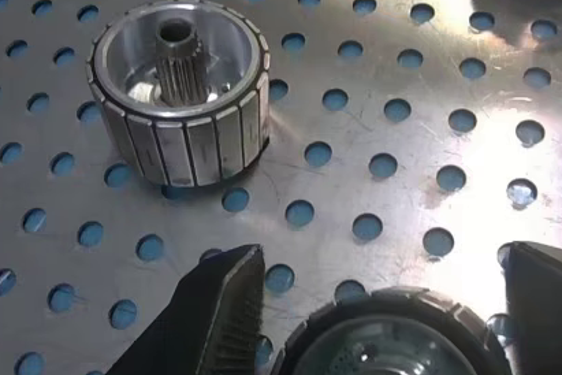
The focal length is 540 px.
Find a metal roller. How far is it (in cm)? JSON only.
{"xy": [177, 69], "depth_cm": 11.3}
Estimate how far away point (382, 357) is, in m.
0.08
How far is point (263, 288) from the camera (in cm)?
11.4
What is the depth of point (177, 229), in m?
0.12
